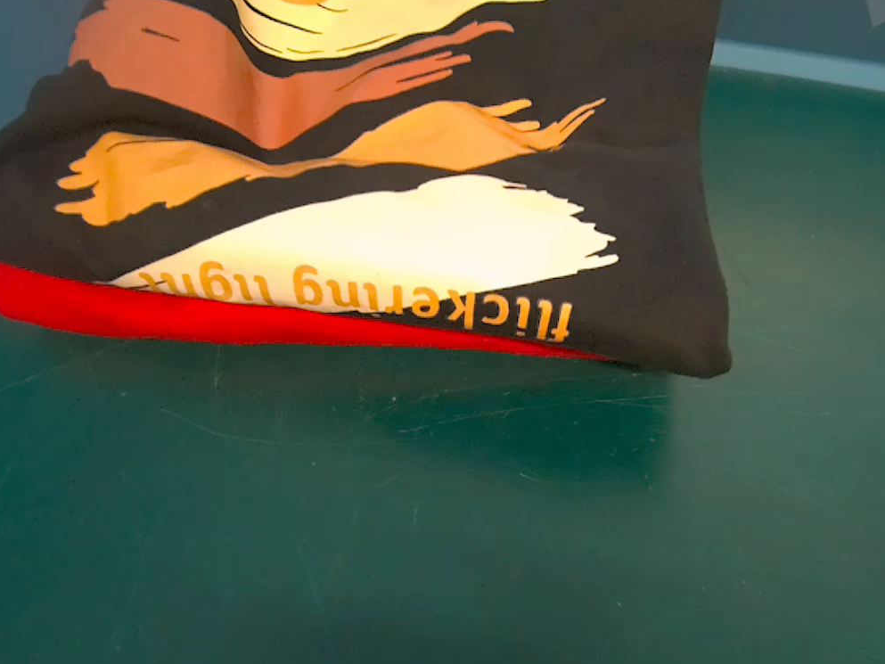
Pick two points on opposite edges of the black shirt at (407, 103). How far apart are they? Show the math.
Physical span ≈ 21.4 cm
Edges: (46, 79), (699, 124)
Span in the image = √((699 - 46)² + (124 - 79)²) = 655 px
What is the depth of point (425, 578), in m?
0.169
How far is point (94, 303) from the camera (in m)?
0.188
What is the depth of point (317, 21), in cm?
23.8
